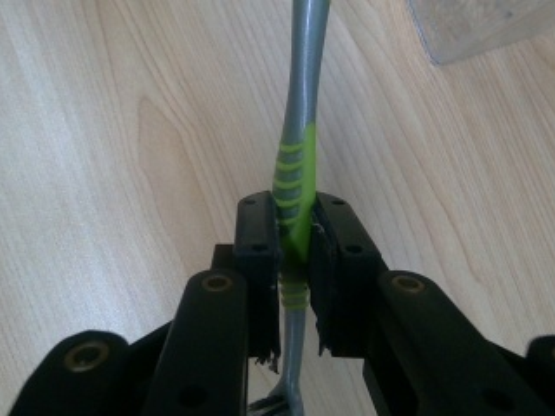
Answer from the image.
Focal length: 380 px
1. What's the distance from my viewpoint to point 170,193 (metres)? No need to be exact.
0.18 m.
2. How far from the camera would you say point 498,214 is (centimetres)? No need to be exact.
21 cm.
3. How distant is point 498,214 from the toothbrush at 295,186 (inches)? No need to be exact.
7 in.
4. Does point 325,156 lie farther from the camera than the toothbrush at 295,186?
Yes.
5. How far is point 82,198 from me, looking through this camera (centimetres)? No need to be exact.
17 cm.
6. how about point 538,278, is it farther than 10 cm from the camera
Yes.
